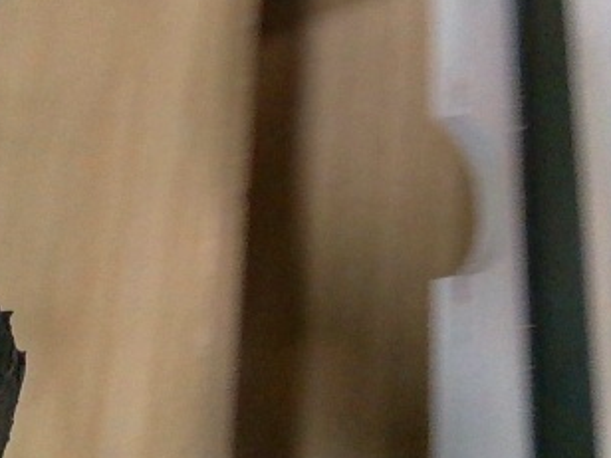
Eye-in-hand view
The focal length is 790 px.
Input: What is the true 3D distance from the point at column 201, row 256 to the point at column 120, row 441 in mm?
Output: Approximately 73 mm.
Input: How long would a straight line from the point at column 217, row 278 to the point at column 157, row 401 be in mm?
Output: Roughly 48 mm in a straight line.
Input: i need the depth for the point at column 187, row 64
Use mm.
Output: I'd say 306 mm.
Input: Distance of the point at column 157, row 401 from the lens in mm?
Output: Looks like 269 mm.
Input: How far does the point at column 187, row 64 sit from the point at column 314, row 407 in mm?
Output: I'd say 144 mm.
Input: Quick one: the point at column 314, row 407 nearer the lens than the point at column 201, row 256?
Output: nope
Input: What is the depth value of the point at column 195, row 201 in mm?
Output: Looks like 282 mm.
